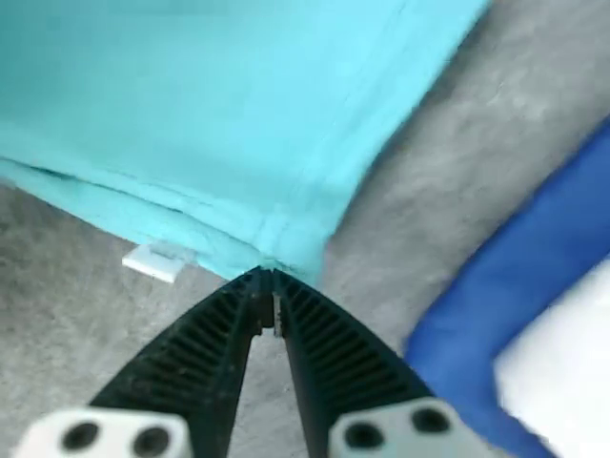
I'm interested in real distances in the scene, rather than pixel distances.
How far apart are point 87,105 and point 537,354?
18.0cm

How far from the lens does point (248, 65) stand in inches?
5.83

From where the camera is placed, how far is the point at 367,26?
0.468 ft

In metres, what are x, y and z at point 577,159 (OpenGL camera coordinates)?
(0.100, 0.023, -0.156)

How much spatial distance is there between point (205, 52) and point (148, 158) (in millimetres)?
42

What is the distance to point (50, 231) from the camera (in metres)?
0.17

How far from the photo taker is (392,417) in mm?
77

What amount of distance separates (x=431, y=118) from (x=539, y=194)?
0.164ft

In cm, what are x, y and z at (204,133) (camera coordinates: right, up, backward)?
(-3.3, 3.2, -15.3)

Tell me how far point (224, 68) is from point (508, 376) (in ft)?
0.48

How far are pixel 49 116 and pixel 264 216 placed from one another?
0.278 feet

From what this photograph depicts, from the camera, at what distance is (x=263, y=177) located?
15.7 centimetres

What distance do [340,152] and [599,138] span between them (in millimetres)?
91

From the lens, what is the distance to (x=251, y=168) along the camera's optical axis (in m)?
0.16

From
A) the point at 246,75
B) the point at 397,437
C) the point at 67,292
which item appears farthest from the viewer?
the point at 67,292

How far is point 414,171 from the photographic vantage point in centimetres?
16.3

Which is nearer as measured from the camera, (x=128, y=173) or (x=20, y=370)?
(x=128, y=173)

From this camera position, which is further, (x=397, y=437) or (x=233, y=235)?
(x=233, y=235)

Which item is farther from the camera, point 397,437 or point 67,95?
point 67,95

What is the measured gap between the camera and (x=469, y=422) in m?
0.18

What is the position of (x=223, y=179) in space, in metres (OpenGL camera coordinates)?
(-0.028, 0.016, -0.157)

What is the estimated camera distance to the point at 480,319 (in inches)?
6.67

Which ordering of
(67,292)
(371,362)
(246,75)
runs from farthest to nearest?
(67,292) → (246,75) → (371,362)
